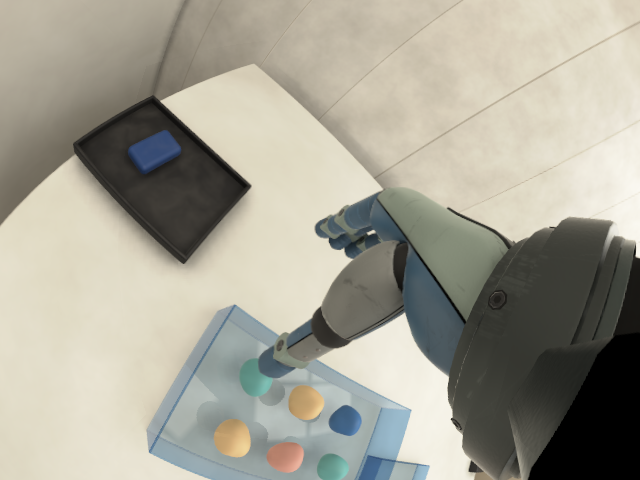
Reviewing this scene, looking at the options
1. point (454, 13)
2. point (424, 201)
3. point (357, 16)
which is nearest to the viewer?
point (424, 201)

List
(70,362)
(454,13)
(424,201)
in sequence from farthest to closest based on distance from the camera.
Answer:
(454,13) > (70,362) > (424,201)

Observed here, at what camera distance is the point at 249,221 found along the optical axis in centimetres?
49.5

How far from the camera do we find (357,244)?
0.595 feet

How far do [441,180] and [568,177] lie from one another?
50.1 cm

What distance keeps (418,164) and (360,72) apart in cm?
36.9

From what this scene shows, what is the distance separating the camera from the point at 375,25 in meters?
0.547

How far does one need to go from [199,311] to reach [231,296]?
0.064 metres

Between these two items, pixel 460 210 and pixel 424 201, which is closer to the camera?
pixel 424 201

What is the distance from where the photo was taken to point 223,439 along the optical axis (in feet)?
0.812

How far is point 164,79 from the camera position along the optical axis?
90.3 cm

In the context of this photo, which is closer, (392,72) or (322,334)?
(322,334)

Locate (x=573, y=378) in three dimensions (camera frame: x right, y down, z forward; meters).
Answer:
(0.018, 0.010, 0.010)

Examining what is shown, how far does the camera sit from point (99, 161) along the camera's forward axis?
306 millimetres

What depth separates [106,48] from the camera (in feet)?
1.599

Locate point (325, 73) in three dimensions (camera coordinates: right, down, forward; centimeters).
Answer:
(1.8, -54.0, 71.4)

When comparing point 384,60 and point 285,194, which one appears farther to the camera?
point 384,60

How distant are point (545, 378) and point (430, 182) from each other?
3.105 feet

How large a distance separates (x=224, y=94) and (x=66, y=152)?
0.842 m

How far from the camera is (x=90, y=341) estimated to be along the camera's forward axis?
0.804 ft

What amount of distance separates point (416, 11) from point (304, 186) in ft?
1.979

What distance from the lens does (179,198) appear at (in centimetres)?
38.9

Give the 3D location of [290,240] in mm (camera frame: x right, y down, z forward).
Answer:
(-63, 1, 543)
